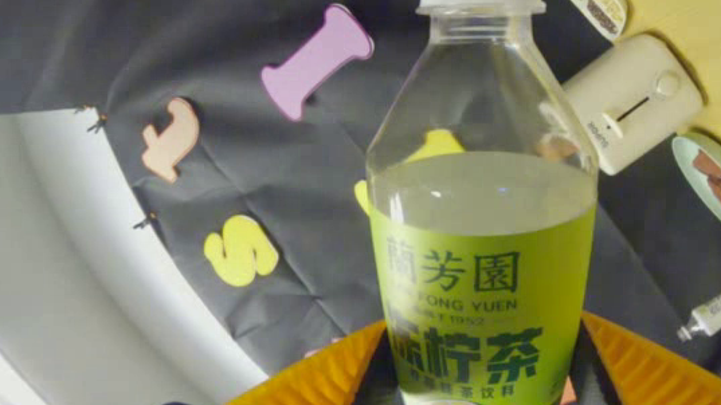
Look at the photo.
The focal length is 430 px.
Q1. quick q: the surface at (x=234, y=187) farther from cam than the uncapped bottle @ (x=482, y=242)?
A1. Yes.

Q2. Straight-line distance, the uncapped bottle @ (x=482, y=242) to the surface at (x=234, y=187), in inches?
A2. Approximately 40.3 in.

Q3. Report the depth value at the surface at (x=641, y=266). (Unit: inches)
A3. Approximately 27.4 in.

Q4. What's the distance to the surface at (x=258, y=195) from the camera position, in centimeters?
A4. Approximately 102.5 cm.

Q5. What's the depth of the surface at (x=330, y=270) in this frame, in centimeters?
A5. Approximately 99.9 cm.

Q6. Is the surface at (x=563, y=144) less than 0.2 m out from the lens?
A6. Yes.

